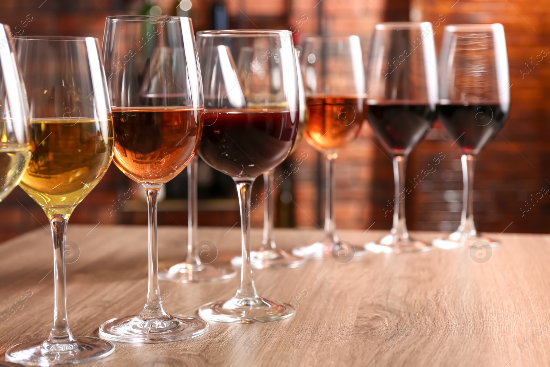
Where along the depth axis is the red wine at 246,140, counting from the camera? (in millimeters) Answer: ~731 millimetres
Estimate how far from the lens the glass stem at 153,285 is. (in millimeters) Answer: ~688 millimetres
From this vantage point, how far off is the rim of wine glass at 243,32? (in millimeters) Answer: ~721 millimetres
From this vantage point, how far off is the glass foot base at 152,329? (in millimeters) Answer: ~677 millimetres
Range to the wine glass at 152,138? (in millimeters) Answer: ~667 millimetres
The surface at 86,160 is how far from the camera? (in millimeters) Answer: ~621 millimetres
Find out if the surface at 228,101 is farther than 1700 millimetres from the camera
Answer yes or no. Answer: no
